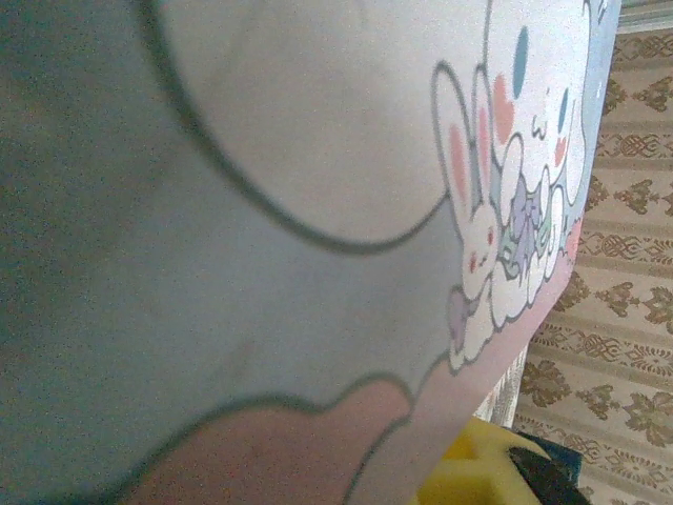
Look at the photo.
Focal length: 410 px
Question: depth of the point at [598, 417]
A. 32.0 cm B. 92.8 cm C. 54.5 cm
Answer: C

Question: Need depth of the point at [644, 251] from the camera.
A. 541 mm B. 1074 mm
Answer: A

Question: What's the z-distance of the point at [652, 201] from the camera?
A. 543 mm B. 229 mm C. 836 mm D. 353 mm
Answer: A

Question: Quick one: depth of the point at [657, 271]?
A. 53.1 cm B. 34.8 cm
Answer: A

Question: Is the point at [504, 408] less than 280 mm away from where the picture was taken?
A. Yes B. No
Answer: B

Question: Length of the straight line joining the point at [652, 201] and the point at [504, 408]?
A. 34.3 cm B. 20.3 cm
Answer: A

